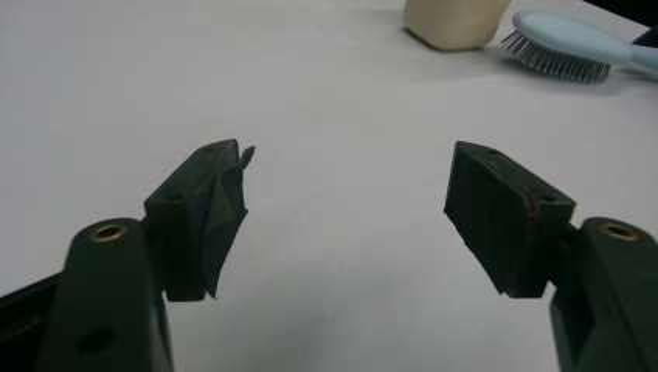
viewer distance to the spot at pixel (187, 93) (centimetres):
23.2
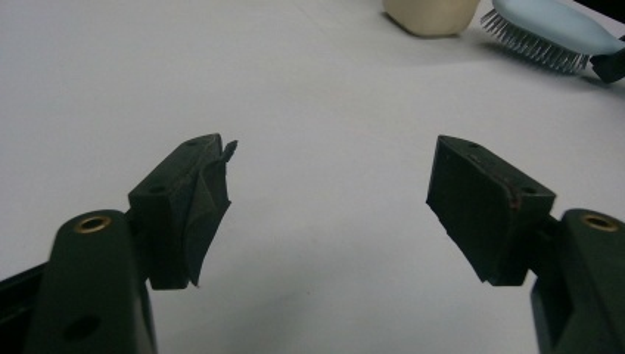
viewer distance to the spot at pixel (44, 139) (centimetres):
16.5
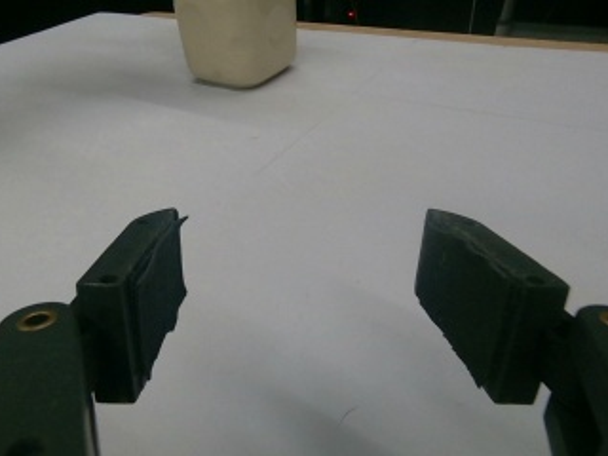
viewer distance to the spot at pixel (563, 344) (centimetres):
7.0
